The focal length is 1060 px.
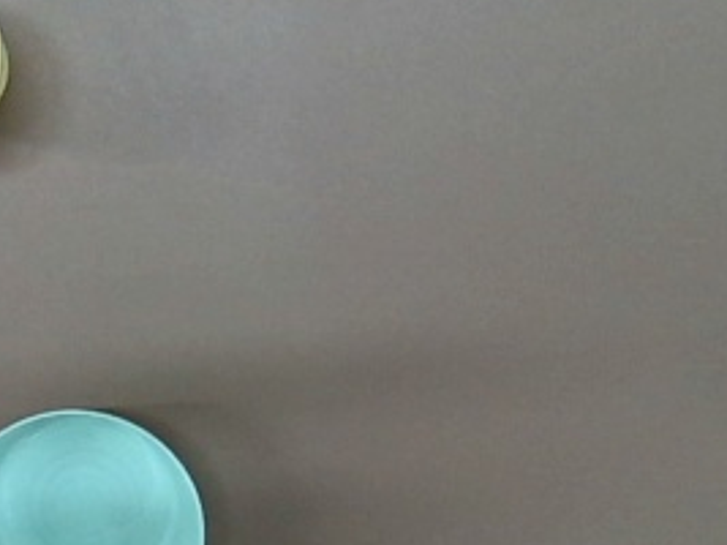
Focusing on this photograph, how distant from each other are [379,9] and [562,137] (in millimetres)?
107

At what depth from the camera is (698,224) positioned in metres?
0.547

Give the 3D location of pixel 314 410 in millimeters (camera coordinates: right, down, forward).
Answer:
(-25, 69, 530)

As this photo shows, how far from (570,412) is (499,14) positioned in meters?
0.198

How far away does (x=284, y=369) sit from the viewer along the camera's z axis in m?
0.524

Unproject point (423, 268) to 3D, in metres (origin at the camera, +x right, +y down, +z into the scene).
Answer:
(0.028, -0.001, 0.528)

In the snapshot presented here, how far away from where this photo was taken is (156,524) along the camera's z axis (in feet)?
1.714

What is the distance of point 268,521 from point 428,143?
0.205 meters

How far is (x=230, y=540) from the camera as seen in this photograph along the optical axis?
53.4 centimetres

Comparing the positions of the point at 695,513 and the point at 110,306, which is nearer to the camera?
the point at 110,306

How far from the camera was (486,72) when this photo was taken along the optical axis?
1.699 ft

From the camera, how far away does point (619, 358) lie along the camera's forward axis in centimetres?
55.2

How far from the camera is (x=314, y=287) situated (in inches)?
20.48

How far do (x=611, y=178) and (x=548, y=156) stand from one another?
0.107ft

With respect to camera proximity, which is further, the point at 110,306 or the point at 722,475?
the point at 722,475

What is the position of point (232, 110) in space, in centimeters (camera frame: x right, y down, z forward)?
(-6.2, -7.6, 50.0)

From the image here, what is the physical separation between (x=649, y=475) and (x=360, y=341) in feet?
0.543

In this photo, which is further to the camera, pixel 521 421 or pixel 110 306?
pixel 521 421

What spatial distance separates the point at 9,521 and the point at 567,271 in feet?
0.998

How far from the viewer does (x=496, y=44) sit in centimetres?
51.7

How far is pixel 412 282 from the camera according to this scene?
528mm
